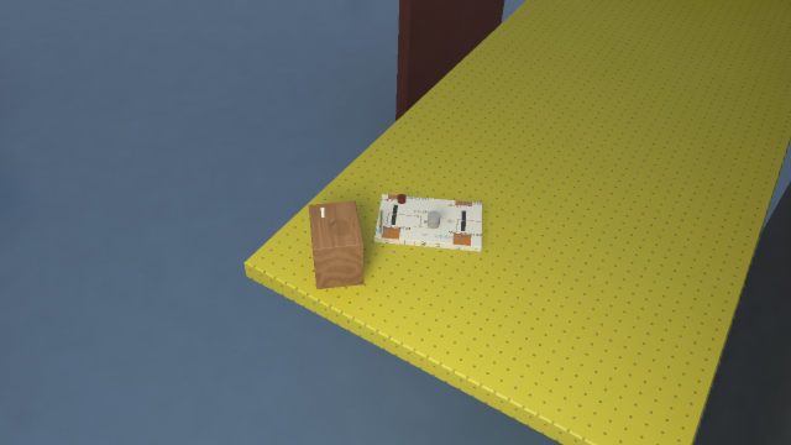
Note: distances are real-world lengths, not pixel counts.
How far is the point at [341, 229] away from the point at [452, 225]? 17.3 cm
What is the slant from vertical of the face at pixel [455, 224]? 87°
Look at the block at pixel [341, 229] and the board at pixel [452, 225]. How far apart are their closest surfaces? 2.4 cm
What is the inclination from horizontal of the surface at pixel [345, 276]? 90°
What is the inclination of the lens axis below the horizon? 44°
